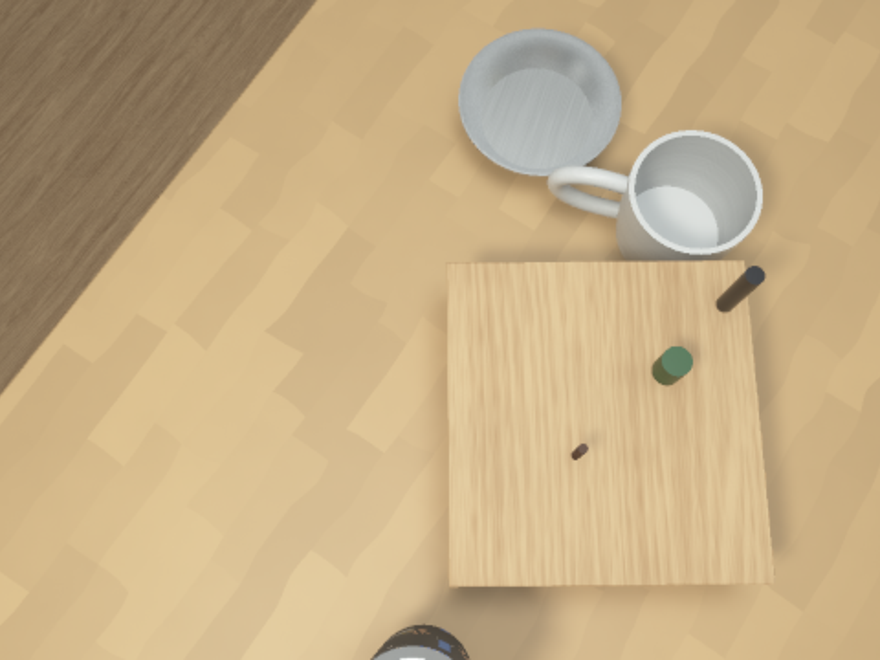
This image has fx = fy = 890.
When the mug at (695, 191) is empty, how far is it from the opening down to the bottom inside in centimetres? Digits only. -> 5.9
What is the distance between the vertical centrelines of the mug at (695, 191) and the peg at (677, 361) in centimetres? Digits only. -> 10.0
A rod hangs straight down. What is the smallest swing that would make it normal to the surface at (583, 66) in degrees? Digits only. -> 56
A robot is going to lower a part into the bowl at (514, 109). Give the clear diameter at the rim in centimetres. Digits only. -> 9.3
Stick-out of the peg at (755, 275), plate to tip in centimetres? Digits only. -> 4.7
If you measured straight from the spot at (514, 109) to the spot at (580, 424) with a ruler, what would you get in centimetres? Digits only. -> 21.2
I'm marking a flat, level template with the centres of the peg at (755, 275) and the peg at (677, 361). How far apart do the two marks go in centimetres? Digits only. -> 4.7
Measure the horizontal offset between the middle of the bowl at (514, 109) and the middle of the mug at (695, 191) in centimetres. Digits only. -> 10.6
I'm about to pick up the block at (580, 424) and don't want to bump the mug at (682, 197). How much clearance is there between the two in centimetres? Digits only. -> 0.4
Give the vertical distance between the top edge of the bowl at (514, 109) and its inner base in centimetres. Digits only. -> 2.1
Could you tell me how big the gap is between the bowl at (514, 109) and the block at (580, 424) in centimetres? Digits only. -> 6.4
